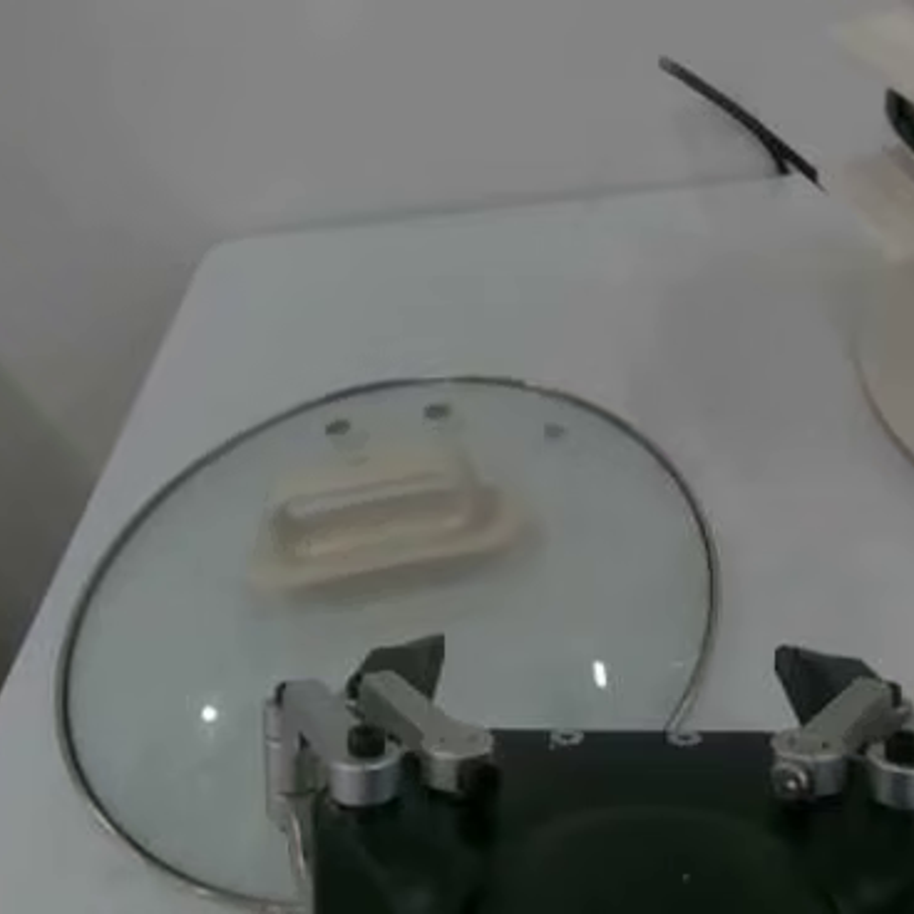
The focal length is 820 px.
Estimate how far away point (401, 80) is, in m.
0.563
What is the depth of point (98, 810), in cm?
28.3
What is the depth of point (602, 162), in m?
0.623
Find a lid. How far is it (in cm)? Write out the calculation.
Location: (460, 510)
Edges: (68, 758), (677, 476)
Size in pixels = √((677 − 68)² + (758 − 476)²) = 671 px
True size ≈ 27.5 cm
Distance = focal length × true size ÷ size in pixels = 820 × 27.5 ÷ 671 = 33.6 cm
